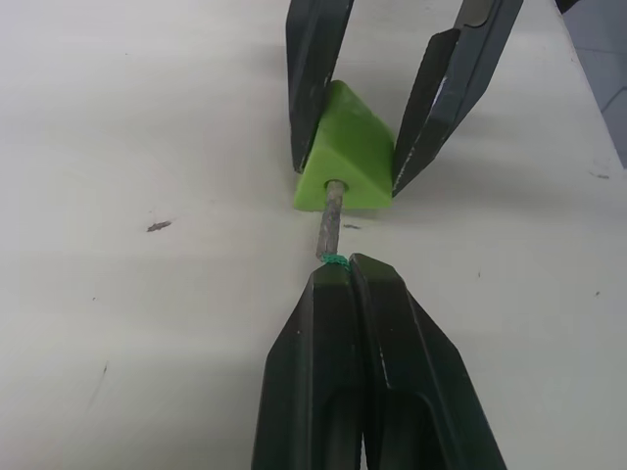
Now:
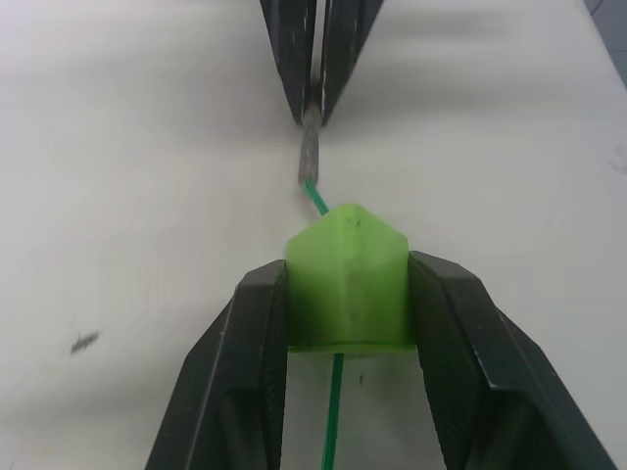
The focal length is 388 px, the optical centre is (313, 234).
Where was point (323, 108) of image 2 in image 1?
moved
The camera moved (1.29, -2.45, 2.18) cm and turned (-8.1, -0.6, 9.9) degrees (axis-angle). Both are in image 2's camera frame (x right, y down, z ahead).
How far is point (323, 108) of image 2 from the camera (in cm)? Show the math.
In image 1: it moved, so can't triangulate
Depth by eye ≈ 11.6 cm
